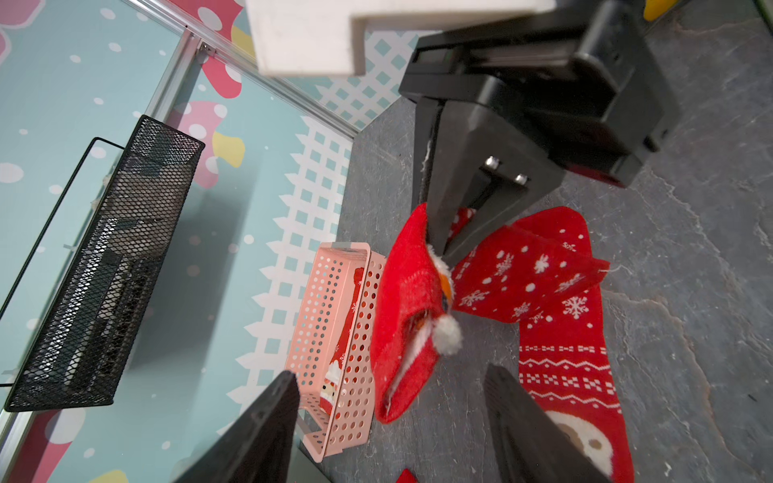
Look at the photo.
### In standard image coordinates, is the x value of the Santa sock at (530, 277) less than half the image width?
No.

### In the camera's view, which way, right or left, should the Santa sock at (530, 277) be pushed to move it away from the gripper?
Right.

